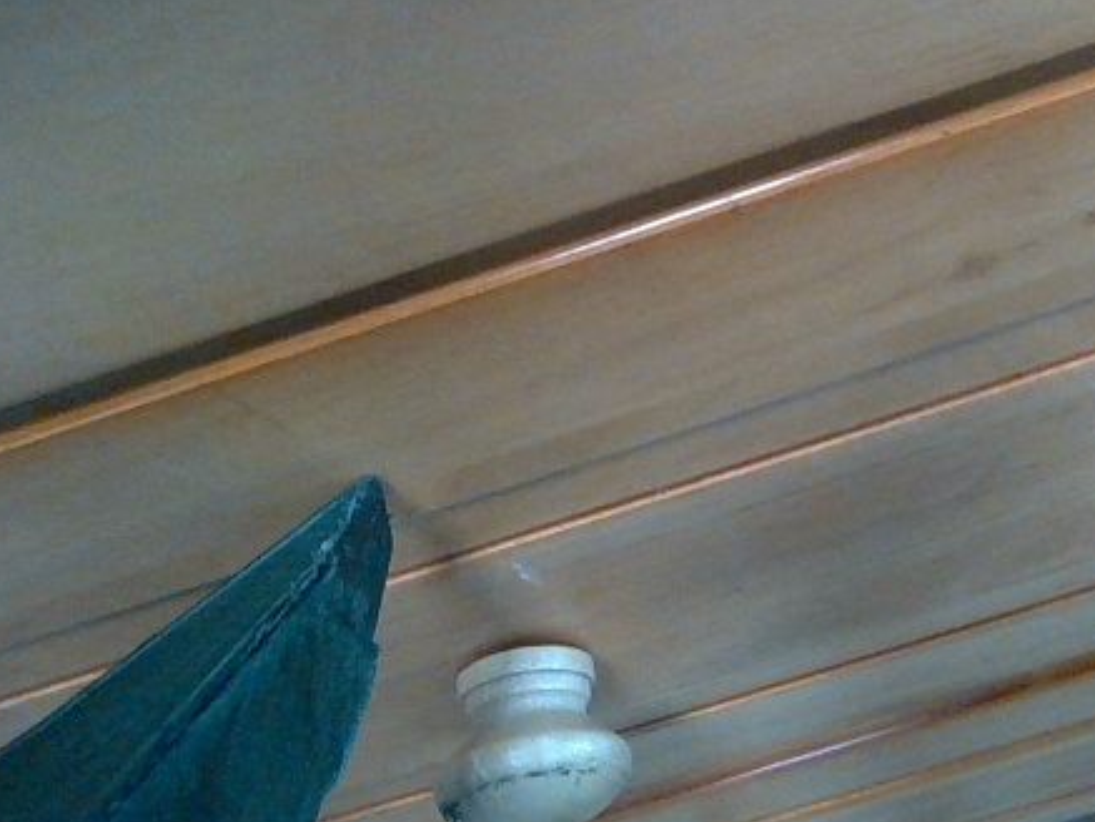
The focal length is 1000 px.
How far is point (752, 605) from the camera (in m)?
0.140
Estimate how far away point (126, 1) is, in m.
0.061
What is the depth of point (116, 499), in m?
0.095
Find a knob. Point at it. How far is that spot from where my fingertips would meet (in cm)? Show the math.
Where the fingertips would meet: at (771, 497), depth: about 10.0 cm
Knob: at (537, 743), depth: about 12.7 cm
Ahead = object depth - fingertip depth = 12.7 - 10.0 = 2.7 cm
Right of the fingertips: about -2.8 cm
Down from the fingertips: about 3.8 cm
Total distance = sqrt(ahead^2 + right^2 + down^2) = sqrt(2.7^2 + (-2.8)^2 + 3.8^2) = 5.4 cm
